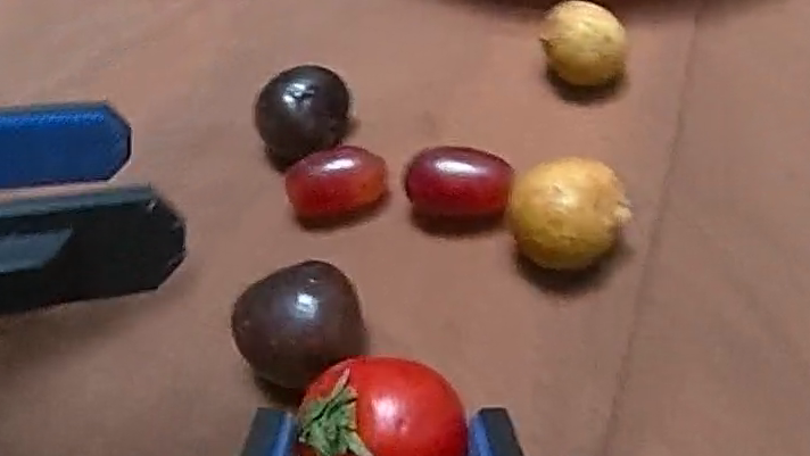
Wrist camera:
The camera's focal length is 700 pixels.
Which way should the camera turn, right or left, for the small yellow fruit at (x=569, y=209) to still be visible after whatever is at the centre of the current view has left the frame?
Right
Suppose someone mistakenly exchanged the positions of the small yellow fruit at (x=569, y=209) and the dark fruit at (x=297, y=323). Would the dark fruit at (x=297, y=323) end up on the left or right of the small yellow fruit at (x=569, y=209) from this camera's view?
Right
